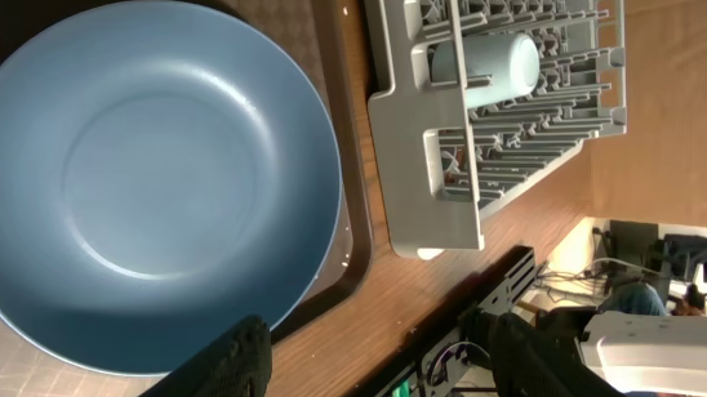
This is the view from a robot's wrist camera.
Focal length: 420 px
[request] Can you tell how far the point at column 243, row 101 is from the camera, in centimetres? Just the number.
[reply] 28.9
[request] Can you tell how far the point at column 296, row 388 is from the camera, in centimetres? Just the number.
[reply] 35.7
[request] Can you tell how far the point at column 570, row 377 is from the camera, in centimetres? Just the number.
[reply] 6.3
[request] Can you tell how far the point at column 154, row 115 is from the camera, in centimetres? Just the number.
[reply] 26.1
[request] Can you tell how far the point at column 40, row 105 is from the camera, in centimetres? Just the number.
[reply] 21.0
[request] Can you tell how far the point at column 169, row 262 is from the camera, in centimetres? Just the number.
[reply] 27.4
